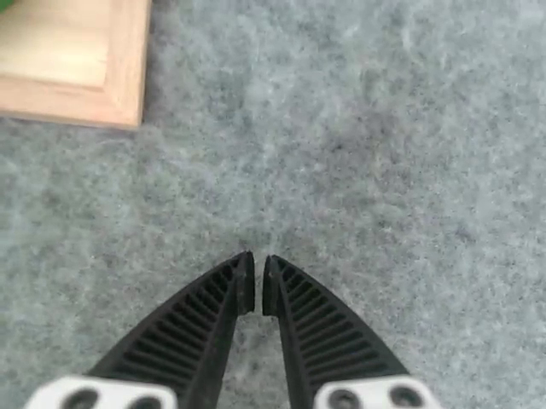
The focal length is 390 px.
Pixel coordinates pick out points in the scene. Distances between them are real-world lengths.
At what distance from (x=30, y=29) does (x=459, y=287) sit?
17.8cm

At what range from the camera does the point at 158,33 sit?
0.430 feet

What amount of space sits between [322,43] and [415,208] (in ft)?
0.236

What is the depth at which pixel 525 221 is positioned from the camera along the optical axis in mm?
164

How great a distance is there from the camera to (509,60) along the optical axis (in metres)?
0.163

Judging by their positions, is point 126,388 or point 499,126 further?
point 499,126

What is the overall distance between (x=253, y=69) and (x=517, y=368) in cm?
16.1

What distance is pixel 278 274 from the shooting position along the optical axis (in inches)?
4.59

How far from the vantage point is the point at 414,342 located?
151 mm

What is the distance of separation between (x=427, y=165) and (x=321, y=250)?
0.055 m

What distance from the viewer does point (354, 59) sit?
0.147 metres

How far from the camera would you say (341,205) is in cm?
14.5

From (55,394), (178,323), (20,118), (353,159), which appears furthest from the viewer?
(353,159)

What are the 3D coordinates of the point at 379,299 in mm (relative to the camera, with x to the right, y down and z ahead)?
(42, 38, 148)

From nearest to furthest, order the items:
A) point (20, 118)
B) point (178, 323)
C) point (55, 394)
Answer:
point (55, 394) < point (178, 323) < point (20, 118)

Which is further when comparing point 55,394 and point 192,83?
point 192,83

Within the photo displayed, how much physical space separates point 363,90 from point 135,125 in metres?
0.084

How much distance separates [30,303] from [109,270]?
2.5 cm

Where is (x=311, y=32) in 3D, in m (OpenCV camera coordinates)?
(0.016, -0.061, 0.143)

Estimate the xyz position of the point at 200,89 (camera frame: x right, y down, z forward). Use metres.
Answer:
(-0.024, -0.038, 0.134)

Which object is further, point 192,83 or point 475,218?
point 475,218

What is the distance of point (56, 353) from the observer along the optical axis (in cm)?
12.2

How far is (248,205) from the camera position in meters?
0.136
